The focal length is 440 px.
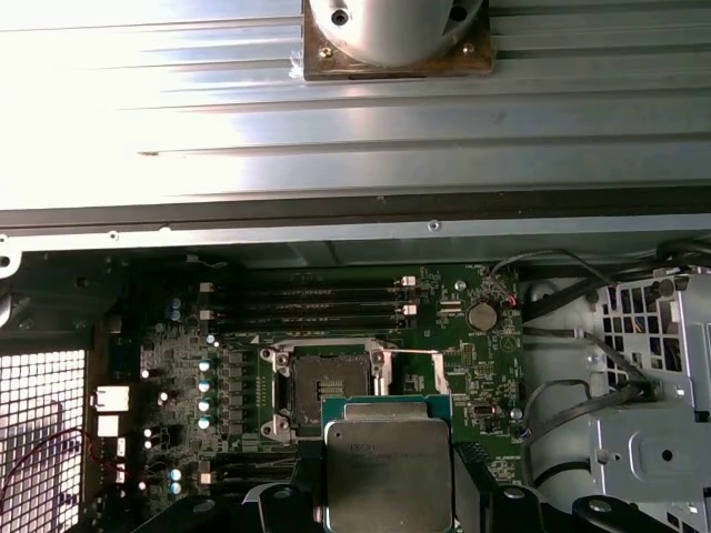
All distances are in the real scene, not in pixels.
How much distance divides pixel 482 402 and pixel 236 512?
0.824 feet

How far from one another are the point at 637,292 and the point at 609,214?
0.135 meters

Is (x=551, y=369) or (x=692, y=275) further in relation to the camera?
(x=551, y=369)

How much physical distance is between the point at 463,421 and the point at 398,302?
0.322 feet

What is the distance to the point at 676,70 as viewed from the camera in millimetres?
355

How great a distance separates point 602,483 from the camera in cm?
23.4

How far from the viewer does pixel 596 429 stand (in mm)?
238

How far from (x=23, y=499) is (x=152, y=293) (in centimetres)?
14.7

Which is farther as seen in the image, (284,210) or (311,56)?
(311,56)

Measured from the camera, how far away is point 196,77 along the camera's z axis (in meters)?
0.374

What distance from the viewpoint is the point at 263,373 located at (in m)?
0.327

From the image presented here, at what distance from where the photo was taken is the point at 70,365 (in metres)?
0.282

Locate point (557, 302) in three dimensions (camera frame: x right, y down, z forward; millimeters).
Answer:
(154, 23, 334)

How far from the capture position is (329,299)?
0.331 metres

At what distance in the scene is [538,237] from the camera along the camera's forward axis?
0.244 metres

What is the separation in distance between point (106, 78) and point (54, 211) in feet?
0.824

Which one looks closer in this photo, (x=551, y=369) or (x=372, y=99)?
(x=551, y=369)

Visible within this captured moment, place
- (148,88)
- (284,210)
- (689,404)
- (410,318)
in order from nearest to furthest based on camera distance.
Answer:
(284,210) < (689,404) < (410,318) < (148,88)

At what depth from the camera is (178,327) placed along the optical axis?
333mm

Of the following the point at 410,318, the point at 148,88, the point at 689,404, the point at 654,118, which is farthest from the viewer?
the point at 148,88

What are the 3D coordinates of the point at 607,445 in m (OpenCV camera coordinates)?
(0.136, 0.094, 0.235)

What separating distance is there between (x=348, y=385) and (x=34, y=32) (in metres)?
0.413

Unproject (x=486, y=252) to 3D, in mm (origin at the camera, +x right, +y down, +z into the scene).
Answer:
(88, -13, 296)
